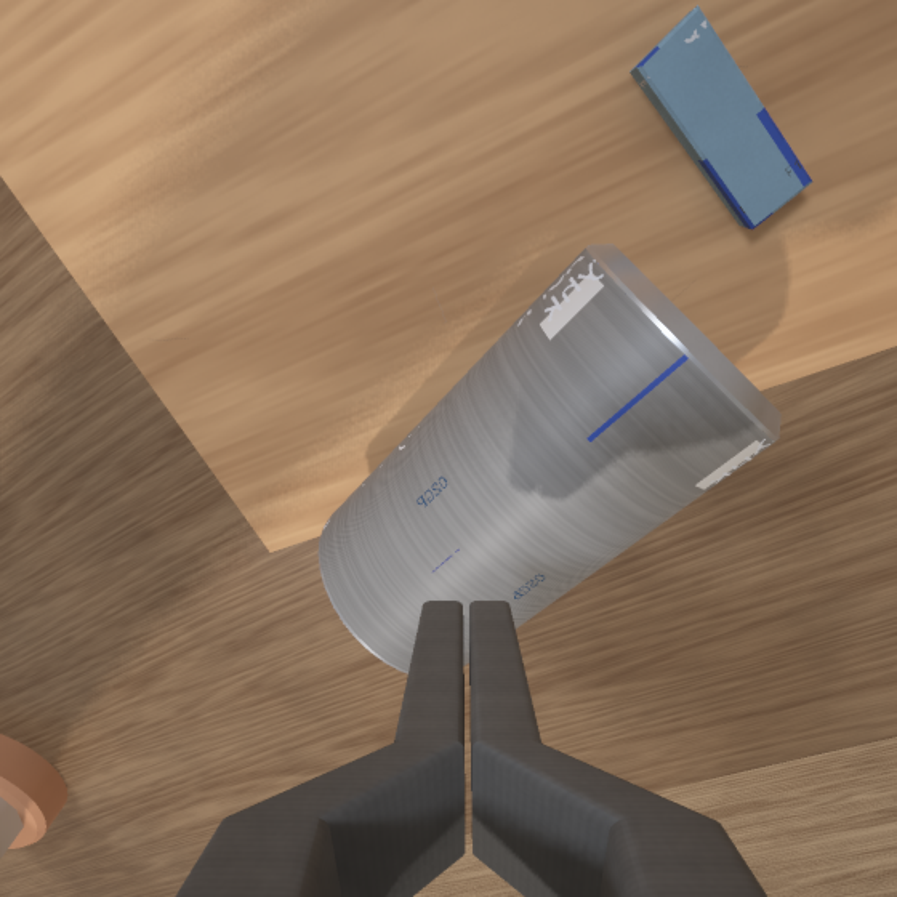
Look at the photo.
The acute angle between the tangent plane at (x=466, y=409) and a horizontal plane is 66 degrees.
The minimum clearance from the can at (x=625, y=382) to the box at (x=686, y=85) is 2.6 cm.
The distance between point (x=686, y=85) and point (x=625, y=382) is 7.8 cm.
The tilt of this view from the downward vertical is 29 degrees.
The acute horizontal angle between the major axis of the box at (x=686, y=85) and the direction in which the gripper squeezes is 47 degrees.
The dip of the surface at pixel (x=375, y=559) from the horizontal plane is 40 degrees.
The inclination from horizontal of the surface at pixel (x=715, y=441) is 17 degrees.
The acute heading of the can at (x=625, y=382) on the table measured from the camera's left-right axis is 49 degrees.
